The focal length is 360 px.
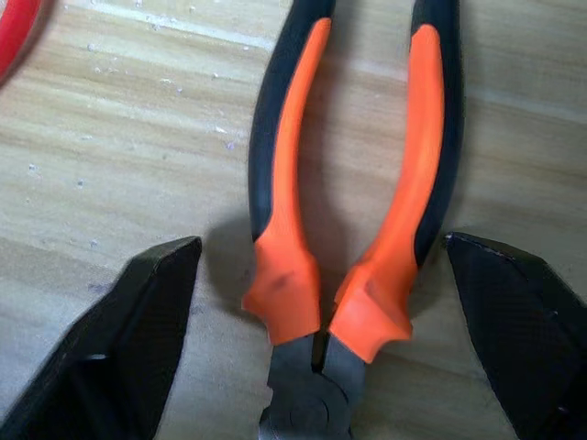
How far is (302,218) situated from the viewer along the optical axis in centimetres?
10.4

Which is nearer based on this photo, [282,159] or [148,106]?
[282,159]

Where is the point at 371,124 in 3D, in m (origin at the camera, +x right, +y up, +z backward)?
(0.024, 0.028, -0.107)

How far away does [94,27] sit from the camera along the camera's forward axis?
0.373 feet

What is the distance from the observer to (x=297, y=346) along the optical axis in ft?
0.280

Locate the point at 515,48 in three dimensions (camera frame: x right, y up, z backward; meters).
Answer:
(0.069, 0.052, -0.109)

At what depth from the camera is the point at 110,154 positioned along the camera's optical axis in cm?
11.0

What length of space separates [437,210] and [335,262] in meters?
0.031

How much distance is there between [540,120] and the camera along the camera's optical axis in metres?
0.107

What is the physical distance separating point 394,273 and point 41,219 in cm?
10.2

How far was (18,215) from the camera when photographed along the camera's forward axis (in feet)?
0.353

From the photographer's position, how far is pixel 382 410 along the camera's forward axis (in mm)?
96

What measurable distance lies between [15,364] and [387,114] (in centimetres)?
13.0

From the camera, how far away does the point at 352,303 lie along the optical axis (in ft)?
0.270

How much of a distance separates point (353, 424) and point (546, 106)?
107mm
